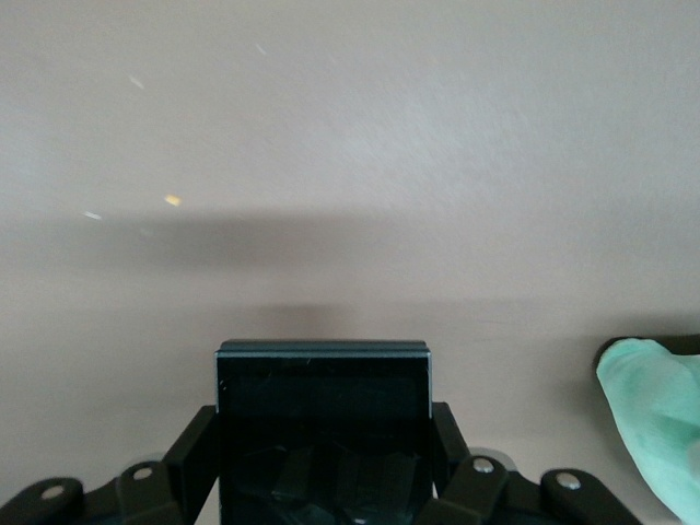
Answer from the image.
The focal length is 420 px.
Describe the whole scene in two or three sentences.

A black gripper with jointed arms and a dark, glossy rectangular panel reaches in from the bottom over a plain greyish surface. A soft-looking mint-green item with a dark part beside it is partly in view at the right edge. A few tiny pale and yellowish flecks are at the upper left, and soft shadows fall across the surface.

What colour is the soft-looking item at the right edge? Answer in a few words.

Mint green

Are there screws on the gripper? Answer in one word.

Yes

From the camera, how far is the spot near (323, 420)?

0.139 metres

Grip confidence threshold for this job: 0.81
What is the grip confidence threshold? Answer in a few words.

0.81

